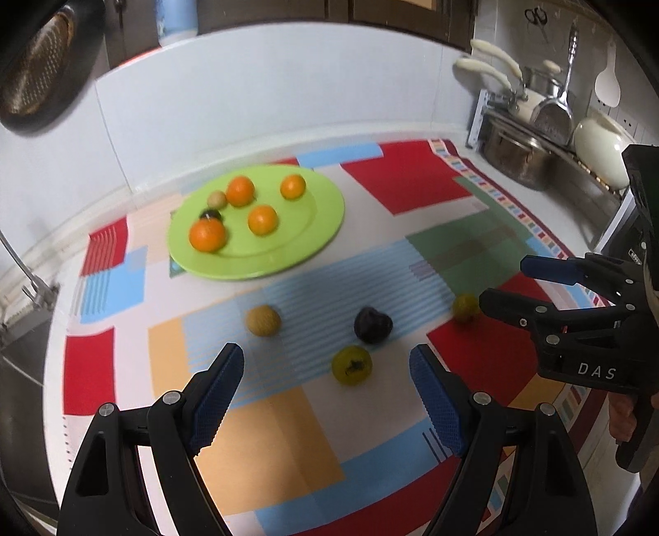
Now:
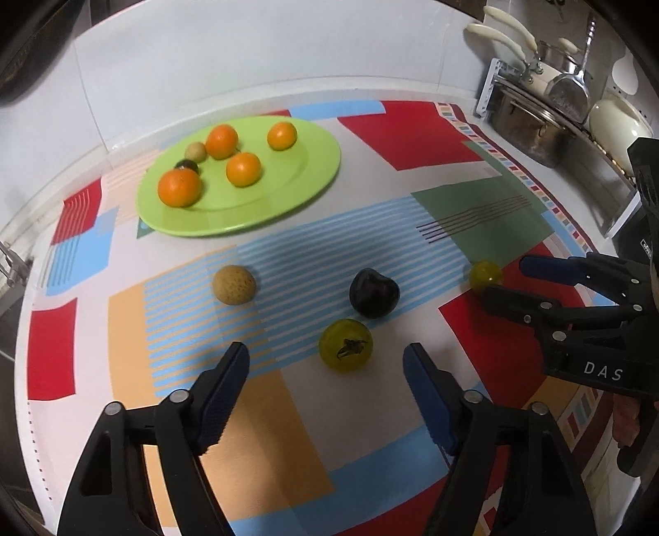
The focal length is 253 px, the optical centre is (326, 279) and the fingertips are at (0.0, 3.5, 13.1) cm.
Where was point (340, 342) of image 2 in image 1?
[347, 363]
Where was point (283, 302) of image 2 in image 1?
[302, 333]
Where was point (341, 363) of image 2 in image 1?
[348, 378]
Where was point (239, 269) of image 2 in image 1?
[266, 308]
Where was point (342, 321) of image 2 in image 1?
[349, 347]
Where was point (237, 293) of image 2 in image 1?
[266, 328]
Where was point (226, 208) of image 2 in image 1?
[250, 255]
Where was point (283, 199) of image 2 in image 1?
[297, 248]
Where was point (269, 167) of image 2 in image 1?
[284, 216]
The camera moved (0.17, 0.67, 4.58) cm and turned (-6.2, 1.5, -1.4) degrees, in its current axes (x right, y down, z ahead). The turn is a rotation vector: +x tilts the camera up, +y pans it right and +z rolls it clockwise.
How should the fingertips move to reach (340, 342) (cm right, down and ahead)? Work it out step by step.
Match in image 1: (347, 363)
Lens distortion: small
With the camera's turn undone = (347, 363) rotated by (6.2, -1.5, 1.4) degrees = (338, 334)
Shift in y = 334 − 342 = -8 px, too small to triangulate
Depth ≈ 12.3 cm
Right of the camera = (x − centre x) × depth / focal length = (340 − 326) × 12.3 / 253 = 0.7 cm
Down from the camera = (y − centre y) × depth / focal length = (342 − 279) × 12.3 / 253 = 3.1 cm
Offset = (right, down, depth) − fingertips = (0.7, 3.1, 12.3) − (0.0, 3.5, 13.1) = (0.7, -0.4, -0.8) cm
Between the fingers? yes
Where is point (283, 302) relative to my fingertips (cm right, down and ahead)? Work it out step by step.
Match in image 1: (302, 333)
Lens distortion: small
With the camera's turn undone = (302, 333) rotated by (6.2, -1.5, 1.4) degrees = (295, 304)
Shift in x = 295 − 283 = 12 px
Pixels from centre = 295 − 326 = -31 px
Depth = (focal length × move right − pixels from centre × move ahead) / shift = (253 × 0.17 − (-31) × 4.58) / 12 = (43.01 − (-141.98)) / 12 = 184.99 / 12 = 15.4 cm
Right of the camera = (x − centre x) × depth / focal length = (283 − 326) × 15.4 / 253 = -2.6 cm
Down from the camera = (y − centre y) × depth / focal length = (302 − 279) × 15.4 / 253 = 1.4 cm
Offset = (right, down, depth) − fingertips = (-2.6, 1.4, 15.4) − (0.0, 3.5, 13.1) = (-2.6, -2.1, 2.3) cm
Between the fingers? no
